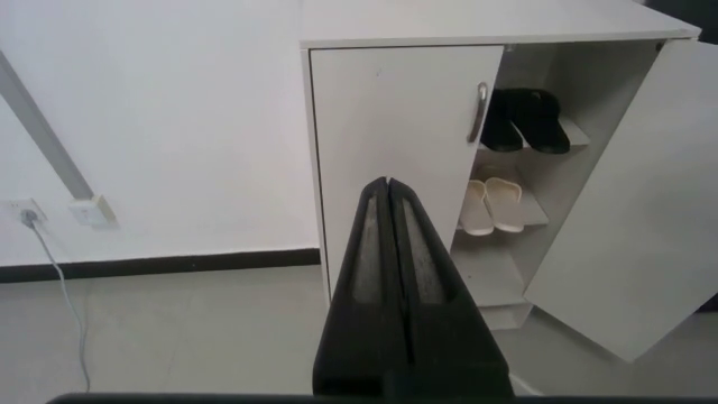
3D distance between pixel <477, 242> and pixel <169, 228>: 30.0in
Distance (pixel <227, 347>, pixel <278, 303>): 6.1in
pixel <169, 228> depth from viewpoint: 35.1in
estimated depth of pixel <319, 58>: 15.1in
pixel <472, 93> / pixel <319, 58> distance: 7.4in
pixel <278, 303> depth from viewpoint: 37.0in
